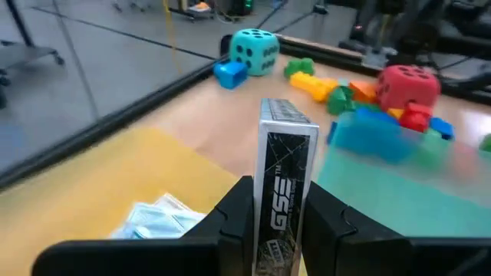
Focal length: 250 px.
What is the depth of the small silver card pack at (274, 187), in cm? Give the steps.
Actual span ≈ 1.7 cm
Opposite edges: (254, 186), (307, 191)
Span in pixels = sqrt((307 - 254)^2 + (191 - 186)^2) = 53 px
Depth = focal length * actual span / span in pixels = 250 * 1.7 / 53 = 8.0 cm
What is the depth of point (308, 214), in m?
0.076
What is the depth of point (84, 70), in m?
2.384
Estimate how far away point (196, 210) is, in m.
0.262
